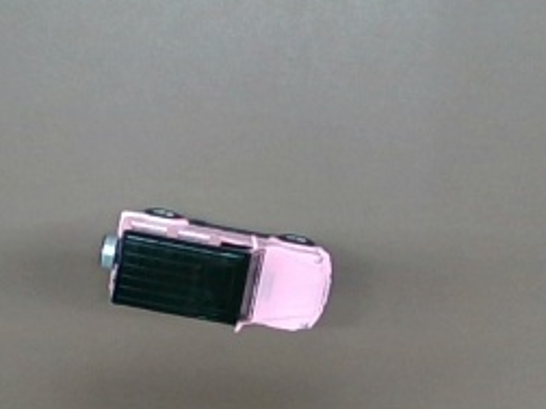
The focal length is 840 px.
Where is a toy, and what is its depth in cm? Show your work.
Position in the image: (172, 265)
Endpoints: (103, 251), (326, 294)
Size in the image = √((326 − 103)² + (294 − 251)²) = 227 px
Actual size ≈ 12.8 cm
Distance = focal length × actual size ÷ size in the image = 840 × 12.8 ÷ 227 = 47.4 cm
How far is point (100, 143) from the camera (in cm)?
49.9
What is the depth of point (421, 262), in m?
0.51
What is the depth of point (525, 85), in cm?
49.4
